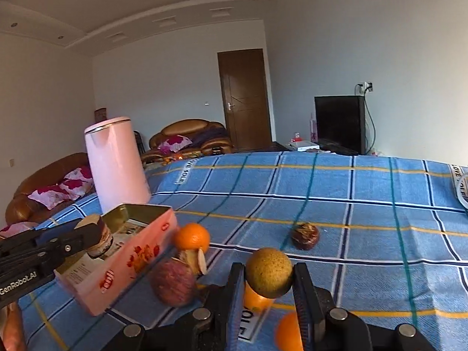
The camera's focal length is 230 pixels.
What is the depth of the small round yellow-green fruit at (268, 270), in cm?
12.0
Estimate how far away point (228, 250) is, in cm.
30.2
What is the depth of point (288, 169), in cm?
46.4
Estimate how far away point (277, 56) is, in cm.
329.1
